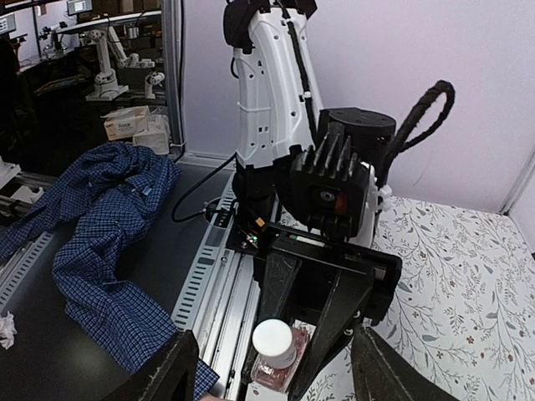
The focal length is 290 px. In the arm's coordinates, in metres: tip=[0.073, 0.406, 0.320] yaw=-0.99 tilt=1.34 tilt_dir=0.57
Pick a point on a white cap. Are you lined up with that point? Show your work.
White cap: at (272, 334)
Where the gripper would land if lowered straight down: (271, 349)
Error right in the image: about 0.000 m
Error up in the image: about 0.006 m
Image right, in the arm's axes = (cos(yaw), sin(yaw)) = (cos(-0.99), sin(-0.99)) = (0.549, -0.836)
Image up, in the arm's axes = (-sin(yaw), cos(yaw)) = (0.836, 0.549)
Move = error right * image right + error up * image up = 0.000 * (0.549, -0.836) + 0.006 * (0.836, 0.549) = (0.005, 0.003) m
Goal = tip + move = (0.073, 0.406) + (0.005, 0.003) = (0.078, 0.409) m
Distance to move = sqrt(0.005^2 + 0.003^2) = 0.006 m
Lined up (within 0.02 m)? 0.006 < 0.02, so yes
